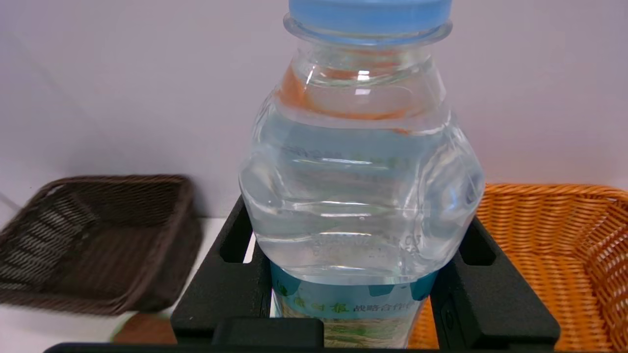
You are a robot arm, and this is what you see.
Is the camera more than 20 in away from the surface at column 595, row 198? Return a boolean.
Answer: false
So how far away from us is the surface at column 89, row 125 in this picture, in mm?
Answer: 435
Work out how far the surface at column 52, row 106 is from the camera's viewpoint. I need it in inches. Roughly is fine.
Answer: 17
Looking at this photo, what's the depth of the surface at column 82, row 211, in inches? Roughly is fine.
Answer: 22
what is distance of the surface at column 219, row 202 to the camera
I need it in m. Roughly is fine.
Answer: 0.50
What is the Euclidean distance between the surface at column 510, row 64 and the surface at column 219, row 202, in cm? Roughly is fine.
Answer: 42
